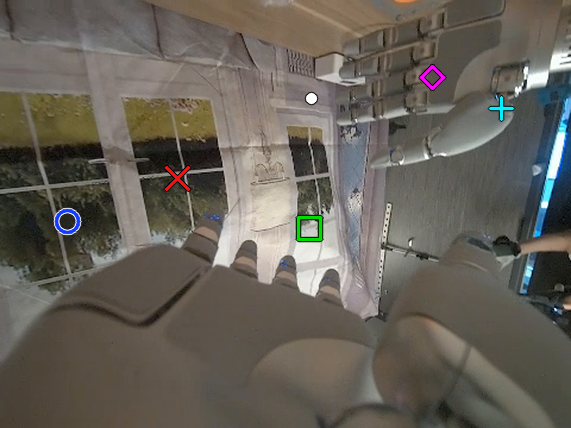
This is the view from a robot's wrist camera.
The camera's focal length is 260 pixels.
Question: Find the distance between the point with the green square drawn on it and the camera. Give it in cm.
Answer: around 70.7 cm

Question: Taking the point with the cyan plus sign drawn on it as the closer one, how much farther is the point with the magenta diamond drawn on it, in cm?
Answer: around 4.0 cm

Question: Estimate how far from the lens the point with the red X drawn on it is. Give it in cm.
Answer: around 49.2 cm

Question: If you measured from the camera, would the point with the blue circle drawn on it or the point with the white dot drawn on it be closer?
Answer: the point with the blue circle drawn on it

